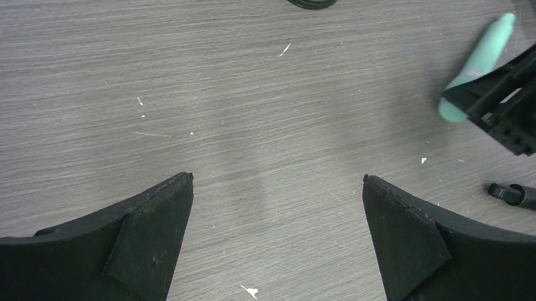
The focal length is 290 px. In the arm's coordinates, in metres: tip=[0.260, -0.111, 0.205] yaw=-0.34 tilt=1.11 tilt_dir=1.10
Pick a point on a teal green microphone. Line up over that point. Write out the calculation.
Teal green microphone: at (480, 63)
Going straight down, the gripper lands at: (239, 194)
Gap right in the image ≈ 0.324 m
Gap up in the image ≈ 0.178 m
Image right, in the arm's axes = (cos(yaw), sin(yaw)) = (cos(-0.34), sin(-0.34)) = (0.943, -0.333)
Image up, in the arm's axes = (-sin(yaw), cos(yaw)) = (0.333, 0.943)
Move = gap right · image right + gap up · image up = 0.324 · (0.943, -0.333) + 0.178 · (0.333, 0.943) = (0.365, 0.060) m
Goal = tip + move = (0.260, -0.111) + (0.365, 0.060) = (0.625, -0.051) m
Length of the move = √(0.365² + 0.060²) = 0.370 m
Lined up before moving (within 0.02 m)? 0.370 ≥ 0.02, so no
